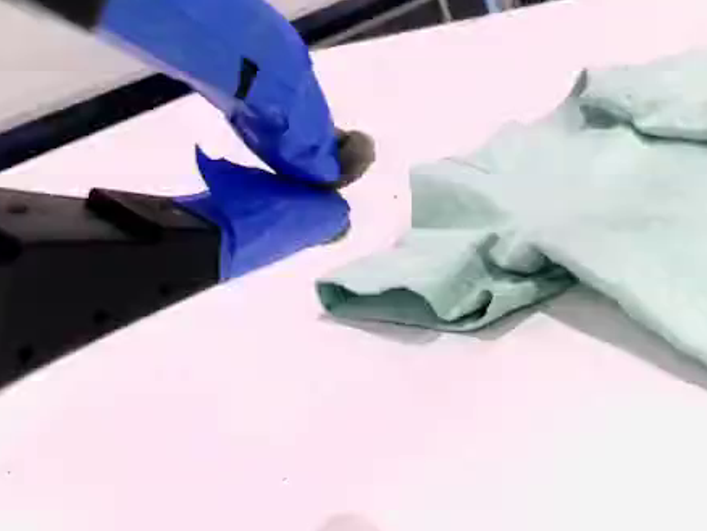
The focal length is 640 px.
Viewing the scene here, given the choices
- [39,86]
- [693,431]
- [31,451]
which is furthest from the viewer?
[39,86]

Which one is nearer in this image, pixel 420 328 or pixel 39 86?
pixel 420 328

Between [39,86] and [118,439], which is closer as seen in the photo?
[118,439]

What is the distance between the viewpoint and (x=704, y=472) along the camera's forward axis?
3.77 inches

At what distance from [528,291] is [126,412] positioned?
11.1cm

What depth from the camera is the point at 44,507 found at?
5.95 inches

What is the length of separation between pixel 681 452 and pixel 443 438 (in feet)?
0.138

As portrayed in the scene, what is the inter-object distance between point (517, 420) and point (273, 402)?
61 mm

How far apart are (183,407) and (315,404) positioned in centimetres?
4.1

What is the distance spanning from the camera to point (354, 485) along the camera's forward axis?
0.121 metres

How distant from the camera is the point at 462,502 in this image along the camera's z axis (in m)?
0.108

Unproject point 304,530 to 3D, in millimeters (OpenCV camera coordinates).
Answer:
(-9, 47, 116)

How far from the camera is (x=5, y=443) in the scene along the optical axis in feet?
0.606

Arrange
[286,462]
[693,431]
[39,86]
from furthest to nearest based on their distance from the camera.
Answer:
[39,86] > [286,462] > [693,431]

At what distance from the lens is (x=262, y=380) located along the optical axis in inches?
6.53

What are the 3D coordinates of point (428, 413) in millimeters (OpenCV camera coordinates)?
(15, 30, 131)

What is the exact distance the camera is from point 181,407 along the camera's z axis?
168 millimetres

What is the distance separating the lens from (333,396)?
148mm

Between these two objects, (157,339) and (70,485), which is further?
(157,339)

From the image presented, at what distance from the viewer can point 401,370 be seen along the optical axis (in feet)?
0.483

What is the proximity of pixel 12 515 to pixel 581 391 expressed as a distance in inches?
5.16

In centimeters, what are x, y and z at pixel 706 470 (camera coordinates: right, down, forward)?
(5.4, 3.1, 9.6)
